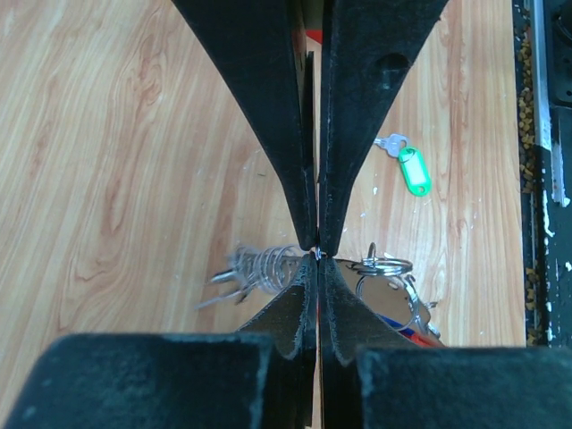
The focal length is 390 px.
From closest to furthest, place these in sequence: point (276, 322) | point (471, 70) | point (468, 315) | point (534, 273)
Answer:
point (276, 322) < point (468, 315) < point (534, 273) < point (471, 70)

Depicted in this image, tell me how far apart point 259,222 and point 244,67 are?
261mm

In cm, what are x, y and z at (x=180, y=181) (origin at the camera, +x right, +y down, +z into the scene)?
(-9.3, -2.9, 35.4)

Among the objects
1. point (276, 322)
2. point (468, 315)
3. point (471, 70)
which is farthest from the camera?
point (471, 70)

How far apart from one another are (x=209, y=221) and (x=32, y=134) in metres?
0.184

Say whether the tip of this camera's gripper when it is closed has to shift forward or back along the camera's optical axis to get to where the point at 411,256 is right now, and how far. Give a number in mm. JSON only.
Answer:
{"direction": "forward", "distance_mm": 178}

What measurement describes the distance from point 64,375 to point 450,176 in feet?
1.191

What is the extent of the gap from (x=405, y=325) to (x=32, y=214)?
0.326 metres

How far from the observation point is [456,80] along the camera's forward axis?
38.1 centimetres

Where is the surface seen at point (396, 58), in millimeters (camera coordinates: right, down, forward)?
(23, -32, 79)

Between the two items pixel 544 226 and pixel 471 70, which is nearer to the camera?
pixel 544 226

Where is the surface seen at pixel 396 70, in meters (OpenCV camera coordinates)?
(0.024, -0.031, 0.081)

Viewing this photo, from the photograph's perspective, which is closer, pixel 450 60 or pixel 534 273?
pixel 534 273

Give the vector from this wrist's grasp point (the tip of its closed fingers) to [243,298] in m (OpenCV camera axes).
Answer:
(-0.047, 0.050, 0.172)

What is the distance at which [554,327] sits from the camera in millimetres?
304

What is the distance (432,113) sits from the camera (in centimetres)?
37.0

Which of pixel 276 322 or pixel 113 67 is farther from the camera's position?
pixel 113 67

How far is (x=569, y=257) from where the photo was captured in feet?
1.057

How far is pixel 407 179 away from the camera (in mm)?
345

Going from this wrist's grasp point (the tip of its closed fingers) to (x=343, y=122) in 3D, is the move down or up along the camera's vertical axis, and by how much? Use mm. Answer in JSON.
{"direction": "up", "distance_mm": 41}

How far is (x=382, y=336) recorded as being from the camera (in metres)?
0.075

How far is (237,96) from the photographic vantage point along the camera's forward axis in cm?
9.0

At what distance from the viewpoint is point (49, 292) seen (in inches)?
12.87

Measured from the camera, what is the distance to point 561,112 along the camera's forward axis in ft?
1.205

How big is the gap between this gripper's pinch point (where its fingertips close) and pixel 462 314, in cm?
22.1

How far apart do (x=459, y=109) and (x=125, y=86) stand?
1.074ft

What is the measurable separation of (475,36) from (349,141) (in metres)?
0.393
